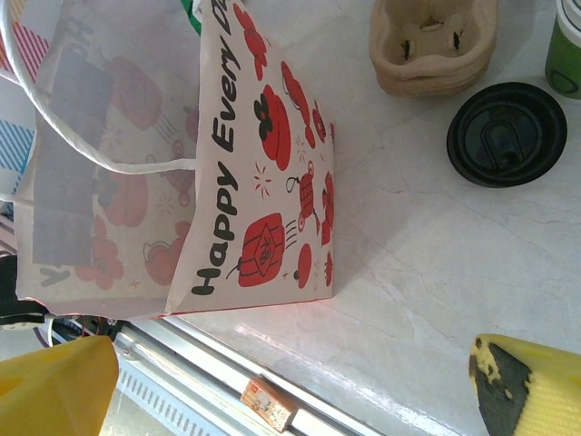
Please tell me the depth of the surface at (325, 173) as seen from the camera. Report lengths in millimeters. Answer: 354 mm
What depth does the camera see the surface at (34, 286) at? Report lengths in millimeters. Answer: 206 mm
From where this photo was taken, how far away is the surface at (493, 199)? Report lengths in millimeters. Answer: 344 mm
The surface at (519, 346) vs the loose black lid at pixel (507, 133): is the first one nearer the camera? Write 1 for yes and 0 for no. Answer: 1
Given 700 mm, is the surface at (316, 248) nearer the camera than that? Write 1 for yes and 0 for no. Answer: 1
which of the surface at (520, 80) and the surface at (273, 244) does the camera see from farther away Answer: The surface at (520, 80)
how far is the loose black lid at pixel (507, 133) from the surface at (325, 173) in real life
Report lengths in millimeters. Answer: 170 mm
